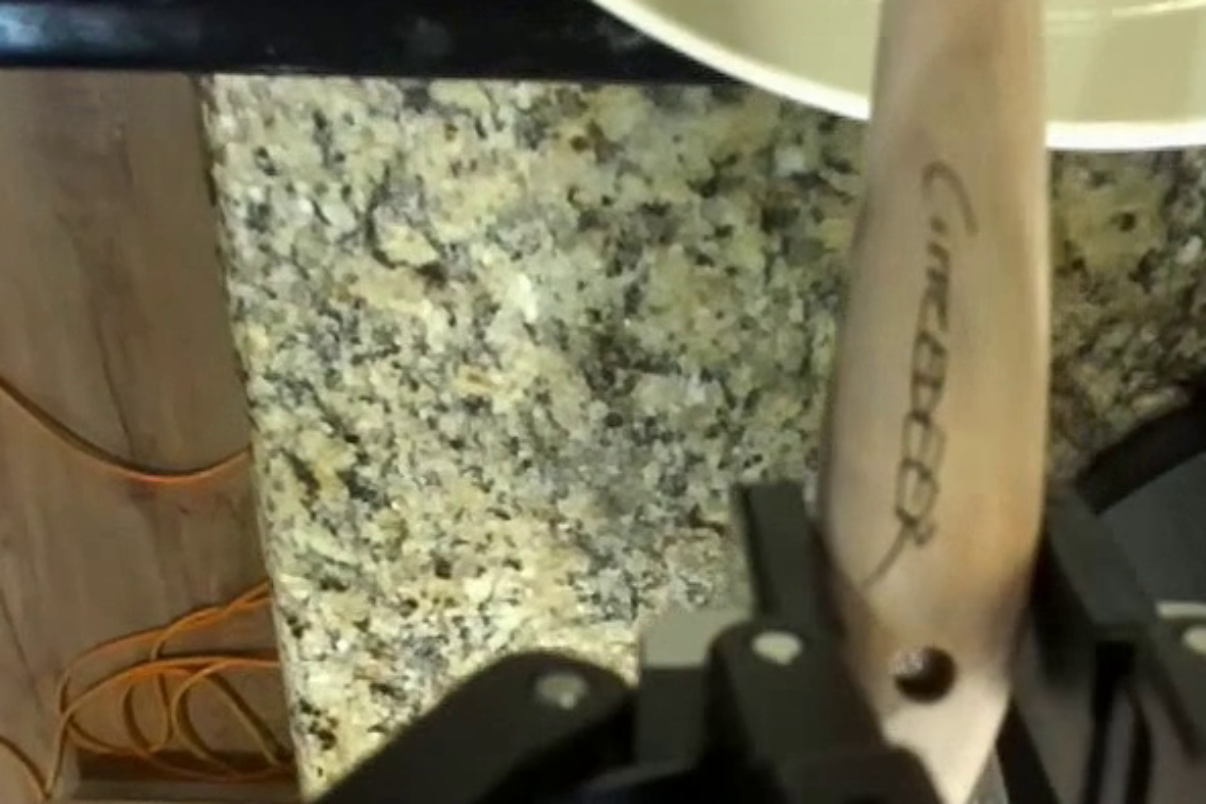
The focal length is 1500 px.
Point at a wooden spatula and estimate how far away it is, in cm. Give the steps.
Location: (933, 468)
Edge pixels: (854, 251), (1047, 261)
Span in the image = √((1047 − 854)² + (261 − 251)²) = 193 px
Real span ≈ 2.0 cm
Distance from the camera = focal length × real span / span in the image = 1500 × 2.0 / 193 = 15.5 cm
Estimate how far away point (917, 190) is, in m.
0.157
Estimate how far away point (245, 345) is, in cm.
40.9
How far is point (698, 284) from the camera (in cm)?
39.4
